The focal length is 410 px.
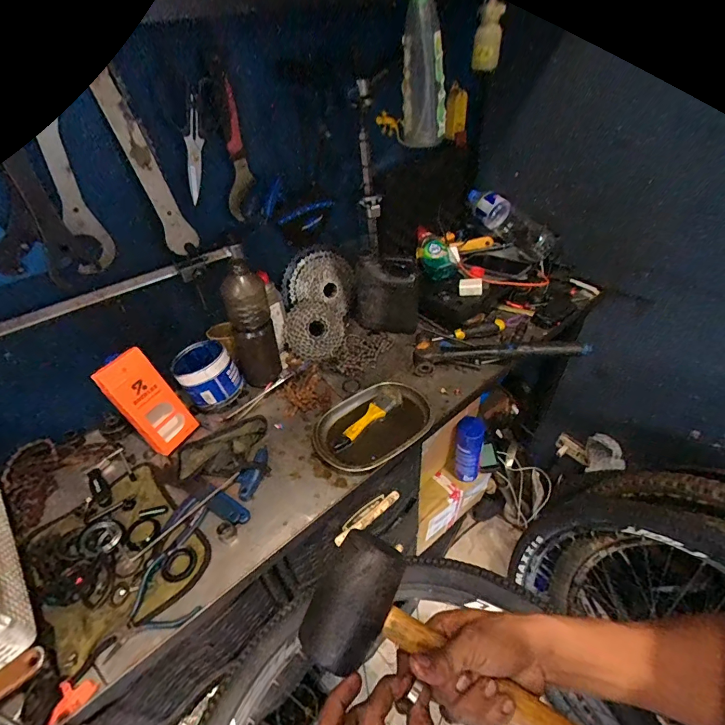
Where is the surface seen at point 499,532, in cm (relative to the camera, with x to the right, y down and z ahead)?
(46.6, 58.0, 140.2)

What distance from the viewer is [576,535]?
99.0 centimetres

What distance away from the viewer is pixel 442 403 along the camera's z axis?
772 millimetres

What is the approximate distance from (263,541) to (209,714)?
0.915ft

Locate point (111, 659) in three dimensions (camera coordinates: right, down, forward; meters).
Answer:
(-0.303, 0.359, 0.506)

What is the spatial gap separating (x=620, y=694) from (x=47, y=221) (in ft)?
2.723

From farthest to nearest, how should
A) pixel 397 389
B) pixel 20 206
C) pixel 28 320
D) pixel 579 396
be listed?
pixel 579 396
pixel 397 389
pixel 28 320
pixel 20 206

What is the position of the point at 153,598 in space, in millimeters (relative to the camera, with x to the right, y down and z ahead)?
(-277, 312, 550)

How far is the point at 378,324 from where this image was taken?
922mm

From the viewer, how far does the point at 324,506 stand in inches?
25.02

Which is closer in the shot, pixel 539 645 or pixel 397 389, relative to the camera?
pixel 539 645

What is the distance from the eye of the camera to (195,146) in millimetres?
603

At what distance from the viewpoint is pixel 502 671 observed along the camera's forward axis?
356 millimetres

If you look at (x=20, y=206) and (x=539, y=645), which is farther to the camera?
(x=20, y=206)

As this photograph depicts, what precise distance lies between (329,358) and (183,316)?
298 mm

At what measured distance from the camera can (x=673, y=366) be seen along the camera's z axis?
0.990 meters

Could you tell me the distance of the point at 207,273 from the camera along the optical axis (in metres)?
0.709

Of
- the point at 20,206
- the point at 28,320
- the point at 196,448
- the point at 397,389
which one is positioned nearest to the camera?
the point at 20,206

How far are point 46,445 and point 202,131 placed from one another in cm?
57.6

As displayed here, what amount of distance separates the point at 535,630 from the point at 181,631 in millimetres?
425

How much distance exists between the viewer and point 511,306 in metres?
0.956

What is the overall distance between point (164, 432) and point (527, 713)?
24.57 inches

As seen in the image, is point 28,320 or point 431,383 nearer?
point 28,320
